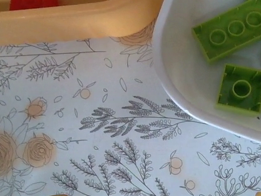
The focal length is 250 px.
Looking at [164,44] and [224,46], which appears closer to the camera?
[164,44]

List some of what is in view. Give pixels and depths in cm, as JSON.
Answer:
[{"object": "white tray", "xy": [208, 88], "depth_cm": 19.5}]

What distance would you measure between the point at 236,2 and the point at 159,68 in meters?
0.116

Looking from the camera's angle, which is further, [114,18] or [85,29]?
[85,29]

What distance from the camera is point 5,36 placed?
0.722 feet

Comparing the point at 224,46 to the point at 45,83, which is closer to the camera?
the point at 224,46

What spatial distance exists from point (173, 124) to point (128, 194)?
6.8 cm

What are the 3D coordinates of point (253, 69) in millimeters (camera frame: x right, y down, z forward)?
(87, -20, 166)

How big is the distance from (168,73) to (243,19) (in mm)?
94

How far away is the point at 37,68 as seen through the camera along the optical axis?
0.239m

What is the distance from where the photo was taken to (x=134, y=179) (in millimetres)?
196

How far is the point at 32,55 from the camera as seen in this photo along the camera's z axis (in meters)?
0.243

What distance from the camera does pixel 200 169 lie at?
186mm

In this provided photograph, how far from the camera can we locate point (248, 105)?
16.7 cm

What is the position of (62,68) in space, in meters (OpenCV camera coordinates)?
(-0.061, -0.026, 0.233)

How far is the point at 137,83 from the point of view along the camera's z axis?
213mm

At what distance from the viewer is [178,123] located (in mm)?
197
